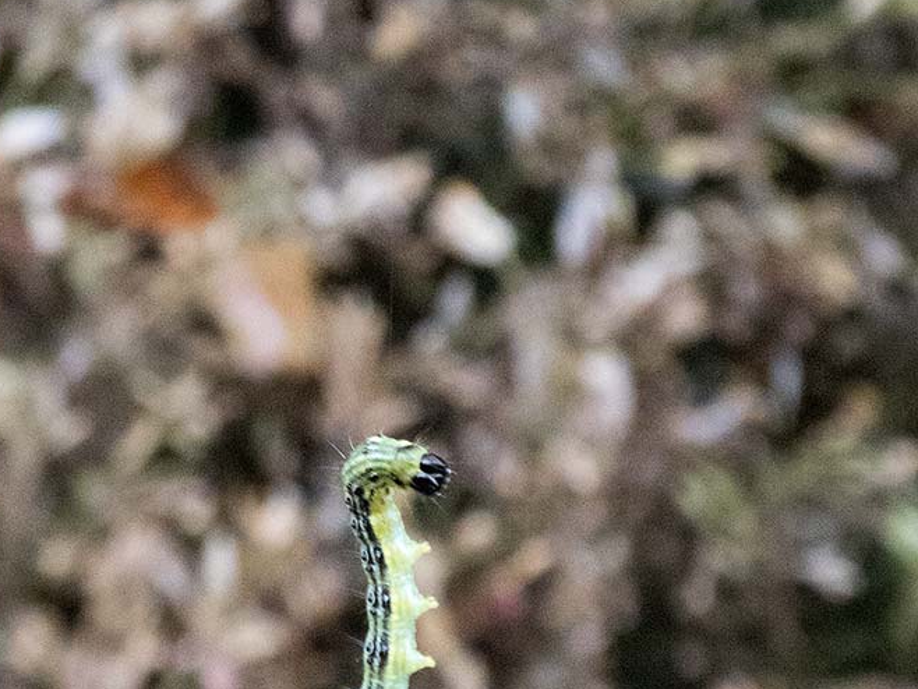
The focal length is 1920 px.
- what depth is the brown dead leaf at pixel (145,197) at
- about 19.3 centimeters
